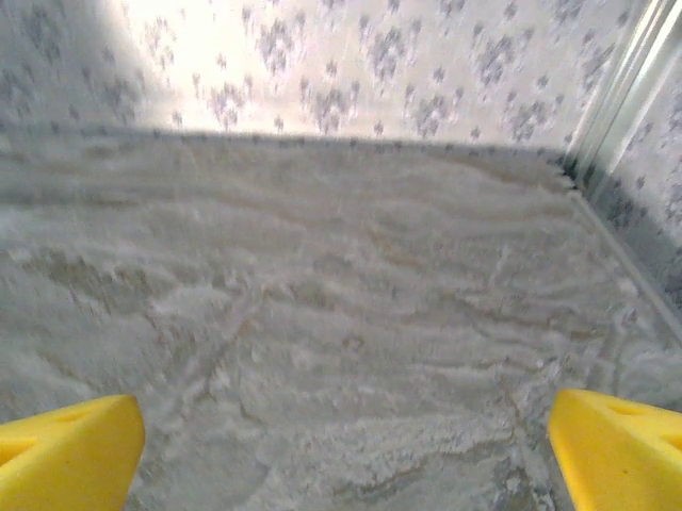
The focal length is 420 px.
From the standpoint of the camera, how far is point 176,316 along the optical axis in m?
0.286

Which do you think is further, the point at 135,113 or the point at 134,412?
the point at 135,113

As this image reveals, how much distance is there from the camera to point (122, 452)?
87 mm

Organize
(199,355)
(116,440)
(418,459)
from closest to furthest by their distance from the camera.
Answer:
(116,440) < (418,459) < (199,355)

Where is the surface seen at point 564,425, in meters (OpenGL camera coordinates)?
(0.048, -0.037, -0.090)

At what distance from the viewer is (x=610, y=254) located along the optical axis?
0.363 meters

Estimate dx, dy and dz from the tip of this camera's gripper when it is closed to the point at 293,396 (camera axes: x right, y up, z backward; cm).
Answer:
(-3.0, -4.9, -15.4)

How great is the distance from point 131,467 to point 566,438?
3.74 inches

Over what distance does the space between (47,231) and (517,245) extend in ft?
1.314

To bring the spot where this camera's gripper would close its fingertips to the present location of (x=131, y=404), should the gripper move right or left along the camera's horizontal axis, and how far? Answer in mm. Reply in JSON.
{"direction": "left", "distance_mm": 48}

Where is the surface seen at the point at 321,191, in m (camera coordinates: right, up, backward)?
(-0.021, 0.064, -0.410)

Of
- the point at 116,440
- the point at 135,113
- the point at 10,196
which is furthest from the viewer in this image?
the point at 135,113

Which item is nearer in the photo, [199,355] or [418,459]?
[418,459]

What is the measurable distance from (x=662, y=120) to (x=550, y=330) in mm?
285

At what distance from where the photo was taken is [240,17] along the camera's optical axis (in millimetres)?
408

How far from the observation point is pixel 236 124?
0.479 meters

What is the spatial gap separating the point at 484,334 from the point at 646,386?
0.105 metres

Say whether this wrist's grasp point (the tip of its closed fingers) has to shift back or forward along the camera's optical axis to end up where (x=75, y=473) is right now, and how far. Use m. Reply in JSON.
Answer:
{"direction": "back", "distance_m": 0.020}

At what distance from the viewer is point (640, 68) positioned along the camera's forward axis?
0.426m

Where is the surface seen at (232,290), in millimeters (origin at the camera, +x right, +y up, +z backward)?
(-81, -25, -308)

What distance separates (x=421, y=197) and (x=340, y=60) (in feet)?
0.560

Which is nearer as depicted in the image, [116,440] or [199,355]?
[116,440]

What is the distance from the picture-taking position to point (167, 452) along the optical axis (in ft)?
0.719

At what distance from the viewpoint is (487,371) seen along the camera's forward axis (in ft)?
0.883

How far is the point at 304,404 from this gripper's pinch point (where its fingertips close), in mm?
162

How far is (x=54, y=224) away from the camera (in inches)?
13.78

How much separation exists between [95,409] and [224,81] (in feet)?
1.422
